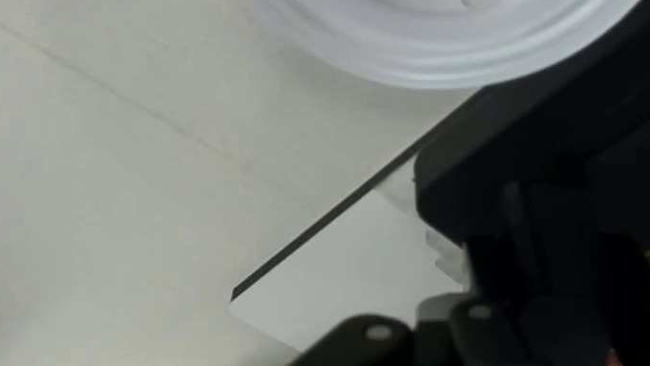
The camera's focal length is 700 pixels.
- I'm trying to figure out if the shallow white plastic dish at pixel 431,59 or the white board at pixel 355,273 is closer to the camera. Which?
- The shallow white plastic dish
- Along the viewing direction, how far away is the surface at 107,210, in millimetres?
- Approximately 212 millimetres
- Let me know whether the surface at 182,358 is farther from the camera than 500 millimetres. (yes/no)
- No
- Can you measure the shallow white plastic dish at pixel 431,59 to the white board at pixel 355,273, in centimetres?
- Approximately 9.0 centimetres
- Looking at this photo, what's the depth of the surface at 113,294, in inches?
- Approximately 9.4 inches
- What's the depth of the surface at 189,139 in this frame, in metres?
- Approximately 0.192 metres
